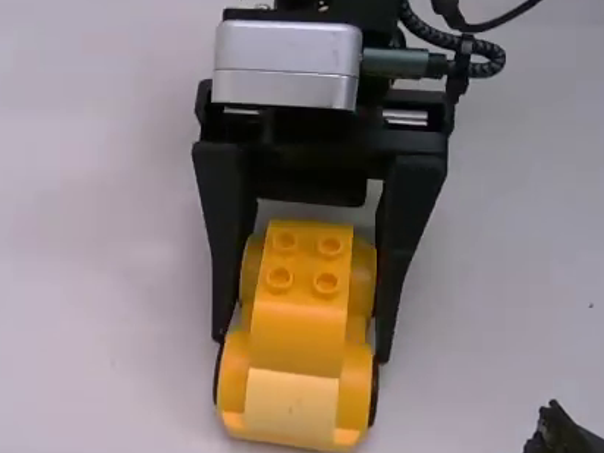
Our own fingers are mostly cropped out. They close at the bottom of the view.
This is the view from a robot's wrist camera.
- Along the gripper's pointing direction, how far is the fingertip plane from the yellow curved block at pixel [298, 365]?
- about 94 millimetres
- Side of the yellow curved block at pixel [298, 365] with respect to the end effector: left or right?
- right
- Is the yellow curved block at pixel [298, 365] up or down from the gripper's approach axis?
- down
